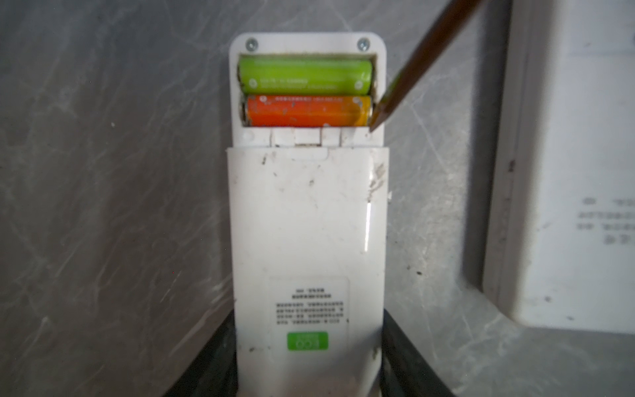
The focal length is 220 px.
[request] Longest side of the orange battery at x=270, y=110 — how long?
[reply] 1.7 inches
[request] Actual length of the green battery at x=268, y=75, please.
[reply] 1.7 inches
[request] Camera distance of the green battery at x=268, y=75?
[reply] 2.9 inches
